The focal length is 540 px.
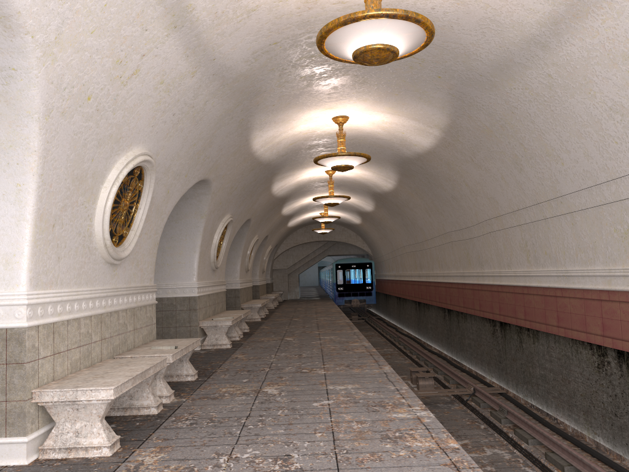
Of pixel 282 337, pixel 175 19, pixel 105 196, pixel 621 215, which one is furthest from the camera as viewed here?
pixel 282 337

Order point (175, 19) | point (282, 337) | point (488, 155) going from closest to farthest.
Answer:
point (175, 19), point (488, 155), point (282, 337)

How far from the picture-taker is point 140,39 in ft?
14.2

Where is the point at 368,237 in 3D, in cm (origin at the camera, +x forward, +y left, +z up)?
(2628, -259, -7)

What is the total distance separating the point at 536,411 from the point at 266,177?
711 cm

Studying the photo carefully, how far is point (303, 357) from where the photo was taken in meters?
8.52

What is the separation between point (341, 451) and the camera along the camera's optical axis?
3.92 metres

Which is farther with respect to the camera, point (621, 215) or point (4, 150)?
point (621, 215)

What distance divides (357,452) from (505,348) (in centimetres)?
710

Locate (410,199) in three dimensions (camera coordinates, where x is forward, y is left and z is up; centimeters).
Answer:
(1434, -252, 96)

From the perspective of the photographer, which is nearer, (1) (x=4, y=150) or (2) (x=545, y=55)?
(1) (x=4, y=150)

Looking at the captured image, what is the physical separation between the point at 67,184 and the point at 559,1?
443 cm

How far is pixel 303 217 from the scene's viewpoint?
24.3 metres

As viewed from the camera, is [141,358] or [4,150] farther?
[141,358]

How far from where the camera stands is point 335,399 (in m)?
5.55

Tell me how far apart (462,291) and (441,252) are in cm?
184

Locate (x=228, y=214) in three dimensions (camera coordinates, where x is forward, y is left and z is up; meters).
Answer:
(11.58, 1.83, 0.45)

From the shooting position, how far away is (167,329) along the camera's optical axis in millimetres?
9921

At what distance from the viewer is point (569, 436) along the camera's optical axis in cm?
715

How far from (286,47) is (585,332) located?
5.14 m

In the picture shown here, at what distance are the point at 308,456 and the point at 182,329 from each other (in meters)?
6.52

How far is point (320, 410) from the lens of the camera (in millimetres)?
5141

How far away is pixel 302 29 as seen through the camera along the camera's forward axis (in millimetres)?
5882
